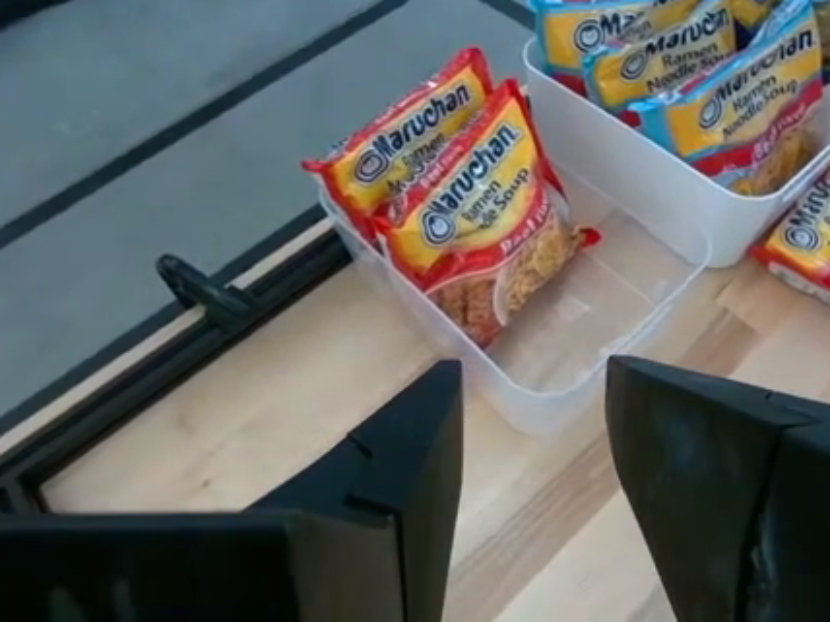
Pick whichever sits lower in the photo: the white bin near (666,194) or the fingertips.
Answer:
The fingertips
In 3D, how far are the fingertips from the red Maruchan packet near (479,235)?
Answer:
25.5 centimetres
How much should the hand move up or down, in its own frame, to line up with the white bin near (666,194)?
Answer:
Down: 2.7 centimetres
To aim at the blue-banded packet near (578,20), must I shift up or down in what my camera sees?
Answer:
Up
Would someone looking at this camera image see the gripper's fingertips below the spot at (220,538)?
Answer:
No
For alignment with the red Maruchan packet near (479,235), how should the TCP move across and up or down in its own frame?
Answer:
Left: 0.8 centimetres, down: 4.3 centimetres
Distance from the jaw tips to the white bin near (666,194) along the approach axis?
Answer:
28.6 centimetres
